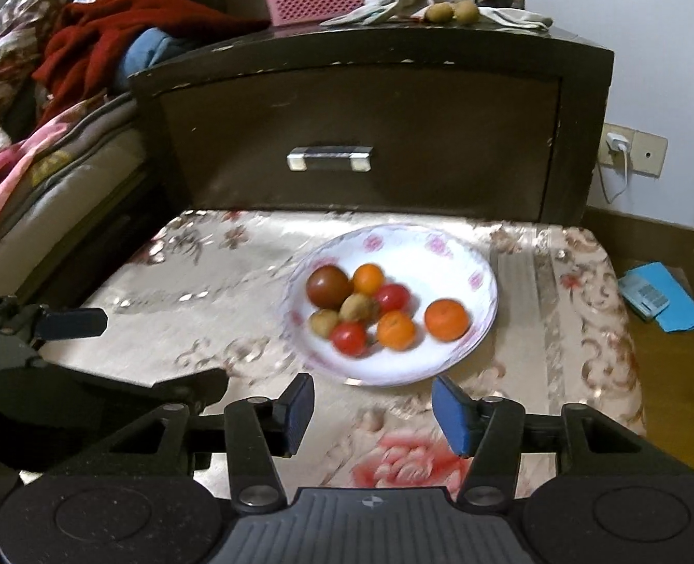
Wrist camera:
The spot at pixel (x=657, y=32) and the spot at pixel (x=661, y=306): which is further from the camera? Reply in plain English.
Of the spot at pixel (x=657, y=32) and the spot at pixel (x=661, y=306), the one sitting further away is the spot at pixel (x=661, y=306).

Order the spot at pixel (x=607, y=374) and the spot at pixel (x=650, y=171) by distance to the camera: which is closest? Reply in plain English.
Of the spot at pixel (x=607, y=374) and the spot at pixel (x=650, y=171), nearest the camera position is the spot at pixel (x=607, y=374).

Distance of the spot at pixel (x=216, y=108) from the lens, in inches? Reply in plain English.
The z-distance from the camera to the spot at pixel (x=216, y=108) is 15.4 in.

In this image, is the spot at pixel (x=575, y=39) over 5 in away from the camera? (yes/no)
yes

